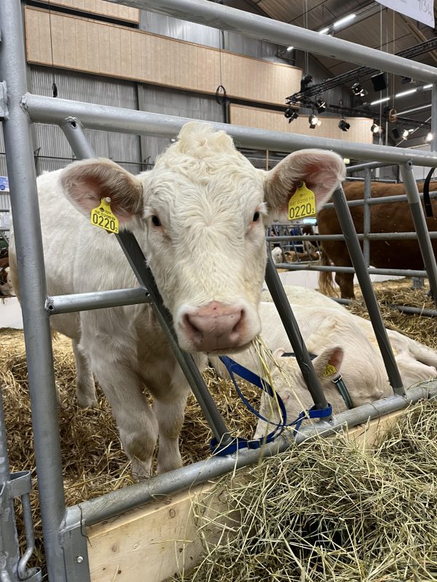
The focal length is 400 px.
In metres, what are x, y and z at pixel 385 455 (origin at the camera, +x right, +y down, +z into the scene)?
(0.63, 0.62, 1.51)

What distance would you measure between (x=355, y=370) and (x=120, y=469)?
1.29 metres

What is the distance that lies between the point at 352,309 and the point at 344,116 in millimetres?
17906

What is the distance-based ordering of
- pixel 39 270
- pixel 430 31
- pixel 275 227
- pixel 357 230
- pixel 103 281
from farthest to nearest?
pixel 430 31 → pixel 275 227 → pixel 357 230 → pixel 103 281 → pixel 39 270

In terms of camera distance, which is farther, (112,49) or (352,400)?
(112,49)

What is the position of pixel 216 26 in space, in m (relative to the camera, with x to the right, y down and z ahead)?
(-0.01, -0.96, 1.45)

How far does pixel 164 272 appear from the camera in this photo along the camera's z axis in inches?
47.1

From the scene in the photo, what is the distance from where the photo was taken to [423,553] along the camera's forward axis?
1.03 meters

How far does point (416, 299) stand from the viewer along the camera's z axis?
4.66 metres

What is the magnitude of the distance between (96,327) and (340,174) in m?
1.07

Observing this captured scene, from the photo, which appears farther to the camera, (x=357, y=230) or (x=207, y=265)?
(x=357, y=230)

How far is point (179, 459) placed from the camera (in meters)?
1.85

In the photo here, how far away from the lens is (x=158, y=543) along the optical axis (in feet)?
3.51

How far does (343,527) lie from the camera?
1.08 meters

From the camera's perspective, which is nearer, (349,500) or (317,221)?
(349,500)

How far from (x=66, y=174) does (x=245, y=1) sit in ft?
63.6

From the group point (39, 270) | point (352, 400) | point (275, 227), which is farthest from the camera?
point (275, 227)

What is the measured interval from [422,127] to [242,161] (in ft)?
79.1

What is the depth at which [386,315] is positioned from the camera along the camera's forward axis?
4293mm

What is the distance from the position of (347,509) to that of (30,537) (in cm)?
82

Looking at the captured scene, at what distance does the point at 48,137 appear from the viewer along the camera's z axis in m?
13.0

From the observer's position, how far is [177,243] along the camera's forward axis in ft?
3.78

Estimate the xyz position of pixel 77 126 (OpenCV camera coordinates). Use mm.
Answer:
(-375, -437, 1062)
